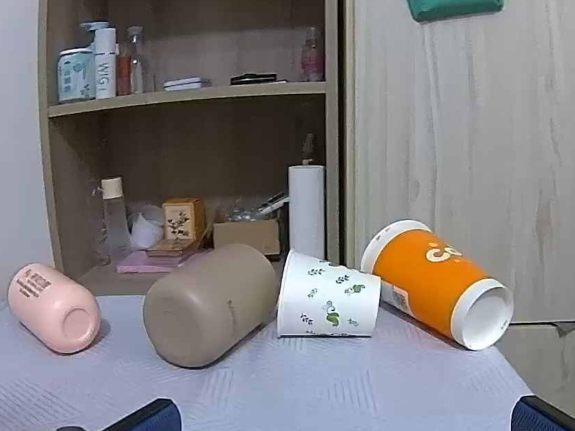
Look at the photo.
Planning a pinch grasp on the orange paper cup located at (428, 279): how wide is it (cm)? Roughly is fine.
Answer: Just about 7 centimeters.
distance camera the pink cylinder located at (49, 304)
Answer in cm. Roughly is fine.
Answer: That's 37 centimeters.
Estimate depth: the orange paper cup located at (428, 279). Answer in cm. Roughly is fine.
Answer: Around 43 centimeters.
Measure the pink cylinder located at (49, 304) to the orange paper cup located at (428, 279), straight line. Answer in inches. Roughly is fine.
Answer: Around 13 inches, point to point.
